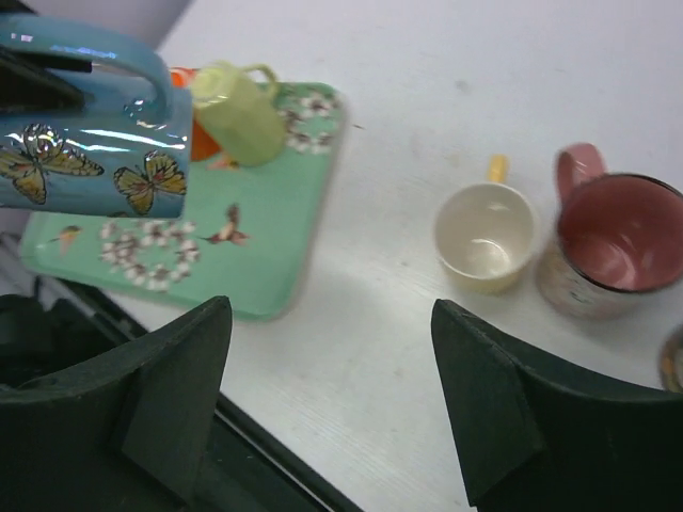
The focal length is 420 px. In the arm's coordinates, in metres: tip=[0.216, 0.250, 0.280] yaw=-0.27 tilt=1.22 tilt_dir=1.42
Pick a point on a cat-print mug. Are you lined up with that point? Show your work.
Cat-print mug: pixel (615, 248)
Spot straight below the gripper: (426, 364)
Error right in the image ≈ 0.175 m
Error up in the image ≈ 0.095 m
Image right, in the arm's axes = (cos(yaw), sin(yaw)) = (cos(-0.27), sin(-0.27)) = (0.964, -0.267)
Image up, in the arm's axes = (-sin(yaw), cos(yaw)) = (0.267, 0.964)
Move = error right * image right + error up * image up = 0.175 * (0.964, -0.267) + 0.095 * (0.267, 0.964) = (0.194, 0.045) m
New position = tip + move = (0.216, 0.250) + (0.194, 0.045) = (0.410, 0.295) m
Distance to move = sqrt(0.194^2 + 0.045^2) = 0.199 m
Lined up (within 0.02 m)? 0.199 >= 0.02, so no
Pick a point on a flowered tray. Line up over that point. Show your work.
Flowered tray: pixel (238, 242)
Spot straight below the gripper: (426, 364)
Error right in the image ≈ -0.213 m
Error up in the image ≈ 0.146 m
Image right, in the arm's axes = (cos(yaw), sin(yaw)) = (cos(-0.27), sin(-0.27)) = (0.964, -0.267)
Image up, in the arm's axes = (-sin(yaw), cos(yaw)) = (0.267, 0.964)
Move = error right * image right + error up * image up = -0.213 * (0.964, -0.267) + 0.146 * (0.267, 0.964) = (-0.166, 0.198) m
New position = tip + move = (0.216, 0.250) + (-0.166, 0.198) = (0.050, 0.448) m
Distance to move = sqrt((-0.166)^2 + 0.198^2) = 0.258 m
Lined up already (within 0.02 m)? 0.258 >= 0.02, so no
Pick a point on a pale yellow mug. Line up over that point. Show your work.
Pale yellow mug: pixel (236, 111)
Spot straight below the gripper: (426, 364)
Error right in the image ≈ -0.172 m
Error up in the image ≈ 0.258 m
Image right, in the arm's axes = (cos(yaw), sin(yaw)) = (cos(-0.27), sin(-0.27)) = (0.964, -0.267)
Image up, in the arm's axes = (-sin(yaw), cos(yaw)) = (0.267, 0.964)
Move = error right * image right + error up * image up = -0.172 * (0.964, -0.267) + 0.258 * (0.267, 0.964) = (-0.097, 0.295) m
New position = tip + move = (0.216, 0.250) + (-0.097, 0.295) = (0.119, 0.545) m
Distance to move = sqrt((-0.097)^2 + 0.295^2) = 0.311 m
Lined up already (within 0.02 m)? 0.311 >= 0.02, so no
